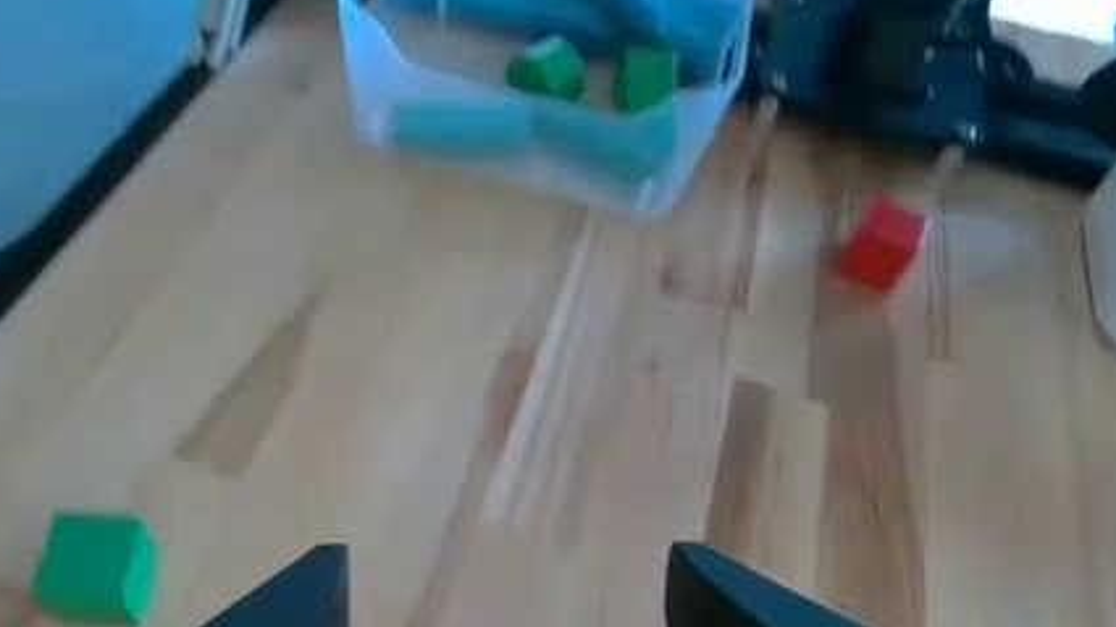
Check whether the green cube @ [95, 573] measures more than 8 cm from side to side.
No.
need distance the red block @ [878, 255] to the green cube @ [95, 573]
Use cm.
38.3 cm.
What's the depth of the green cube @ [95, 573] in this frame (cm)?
28.2 cm.
